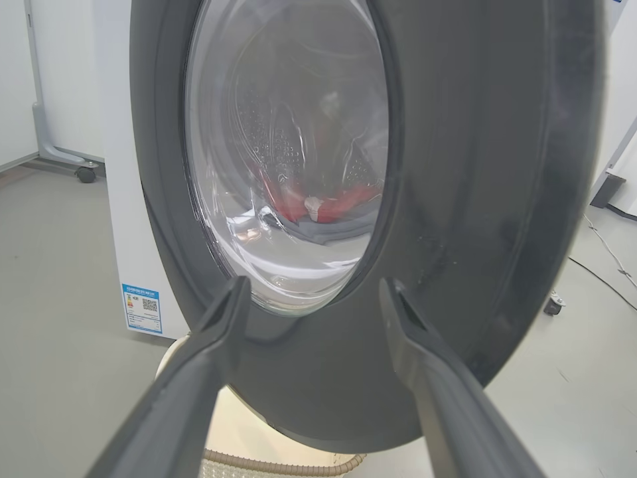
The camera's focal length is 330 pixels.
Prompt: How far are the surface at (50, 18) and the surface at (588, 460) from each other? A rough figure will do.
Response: Measured point to point, the surface at (50, 18) and the surface at (588, 460) are 172 centimetres apart.

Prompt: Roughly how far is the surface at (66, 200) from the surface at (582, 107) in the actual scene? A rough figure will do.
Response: The distance from the surface at (66, 200) to the surface at (582, 107) is 128 centimetres.

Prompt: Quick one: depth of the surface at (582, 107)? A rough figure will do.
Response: The surface at (582, 107) is at a depth of 9 centimetres.

